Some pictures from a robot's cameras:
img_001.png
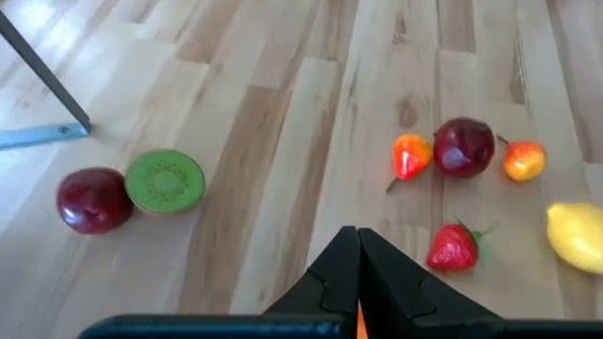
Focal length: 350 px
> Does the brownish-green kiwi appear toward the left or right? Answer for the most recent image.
Left
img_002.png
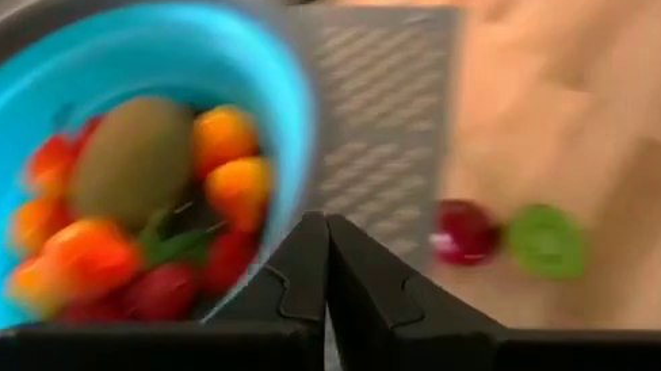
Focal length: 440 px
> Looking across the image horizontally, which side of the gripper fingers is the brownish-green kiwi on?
Left
